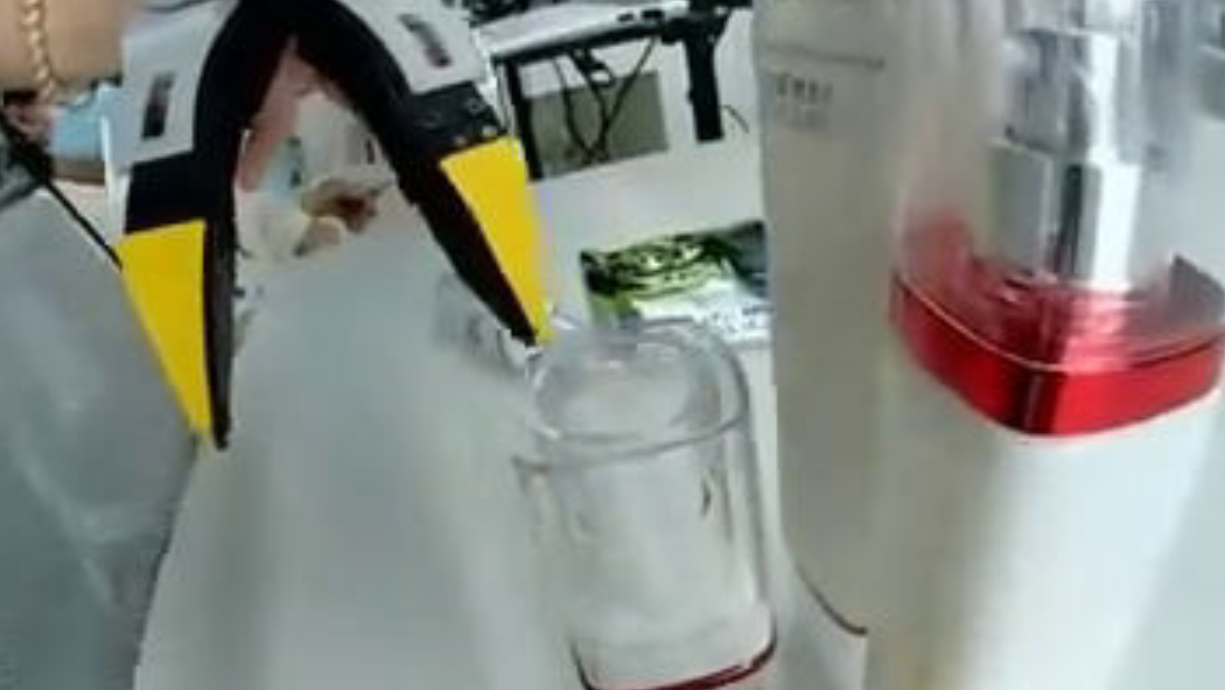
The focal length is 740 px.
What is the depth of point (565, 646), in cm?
20.9
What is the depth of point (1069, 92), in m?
0.061
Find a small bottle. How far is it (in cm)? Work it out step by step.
Location: (649, 572)
Edge pixels: (560, 611), (766, 587)
Size in pixels = √((766 - 560)² + (611 - 587)²) = 207 px
Actual size ≈ 2.6 cm
Depth = focal length · actual size / size in pixels = 740 · 2.6 / 207 = 9.3 cm
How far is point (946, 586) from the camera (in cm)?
9.3
